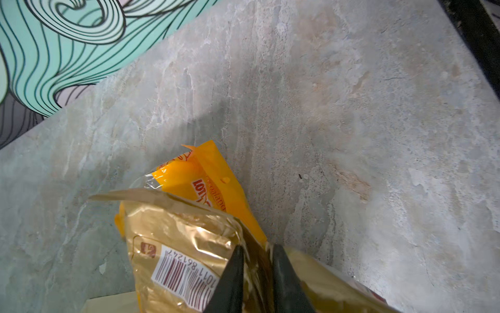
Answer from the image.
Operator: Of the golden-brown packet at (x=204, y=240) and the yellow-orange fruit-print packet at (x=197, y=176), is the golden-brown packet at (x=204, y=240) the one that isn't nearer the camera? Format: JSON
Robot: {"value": "no"}
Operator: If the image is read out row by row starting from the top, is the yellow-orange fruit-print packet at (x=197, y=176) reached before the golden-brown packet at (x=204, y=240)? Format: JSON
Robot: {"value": "yes"}
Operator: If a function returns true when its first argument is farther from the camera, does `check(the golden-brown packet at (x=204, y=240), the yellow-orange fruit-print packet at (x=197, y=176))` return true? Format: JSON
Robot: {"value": "no"}
